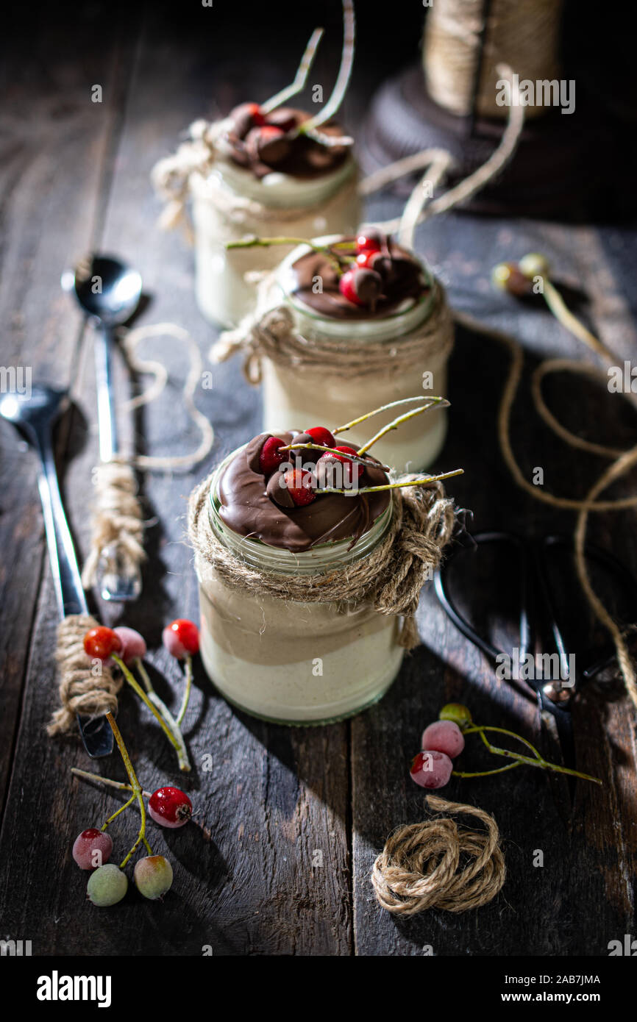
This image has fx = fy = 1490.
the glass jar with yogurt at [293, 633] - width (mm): 80
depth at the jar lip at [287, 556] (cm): 46.4
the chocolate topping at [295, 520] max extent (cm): 5.1
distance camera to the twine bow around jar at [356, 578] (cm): 46.9
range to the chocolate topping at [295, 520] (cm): 46.5
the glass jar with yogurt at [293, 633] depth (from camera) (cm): 48.1
